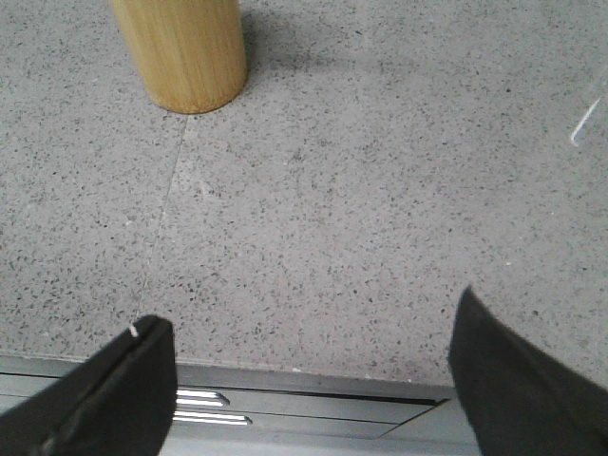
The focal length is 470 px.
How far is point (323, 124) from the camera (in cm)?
34.1
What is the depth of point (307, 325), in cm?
27.0
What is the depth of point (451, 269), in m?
0.28
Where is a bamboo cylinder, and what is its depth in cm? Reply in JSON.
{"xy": [184, 43], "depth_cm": 29.1}
